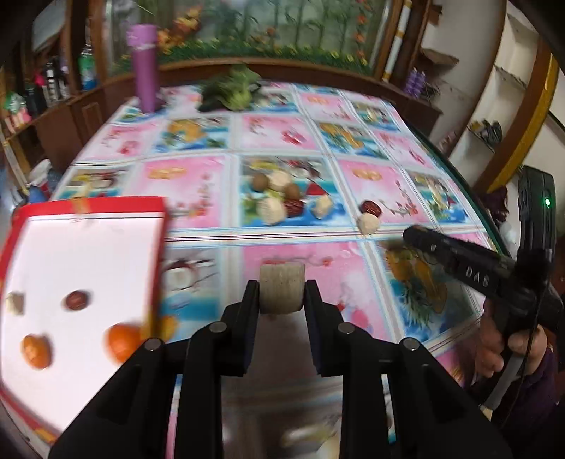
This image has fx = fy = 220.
Operator: The point at <144, 353> — depth in mm? A rough figure will do. Return JSON.
Robot: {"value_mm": 58}
Operator: Is the point at <421, 218> less than 100 millimeters out from the lens? Return JSON.
Robot: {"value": false}
Operator: Where along the depth axis is the point at <441, 198>, counting from the camera in mm? A rough figure will do. Return JSON.
Robot: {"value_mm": 316}
Operator: I need to know which of the point at <274, 99> and the point at <186, 130> is farther from the camera. Return JSON.
Robot: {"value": "point at <274, 99>"}
Operator: Is it the point at <368, 255> or the point at <239, 315> that's farther from the camera? Return JSON.
Robot: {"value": "point at <368, 255>"}
